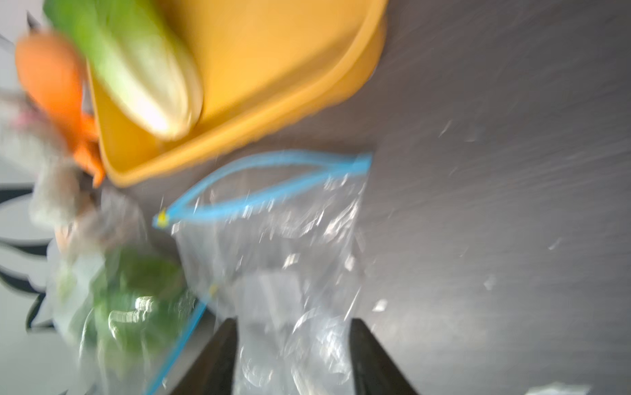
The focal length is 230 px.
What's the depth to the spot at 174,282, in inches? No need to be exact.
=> The depth of the spot at 174,282 is 12 in.
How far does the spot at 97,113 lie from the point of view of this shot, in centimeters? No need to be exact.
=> Relative to the camera, the spot at 97,113 sits at a depth of 27 cm.
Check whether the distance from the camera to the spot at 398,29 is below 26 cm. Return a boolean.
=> True
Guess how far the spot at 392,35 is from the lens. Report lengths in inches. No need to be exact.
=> The distance between the lens and the spot at 392,35 is 7 in.
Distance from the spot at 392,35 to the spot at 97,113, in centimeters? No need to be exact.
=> The spot at 97,113 and the spot at 392,35 sit about 35 cm from each other.
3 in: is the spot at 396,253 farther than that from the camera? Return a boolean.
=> True
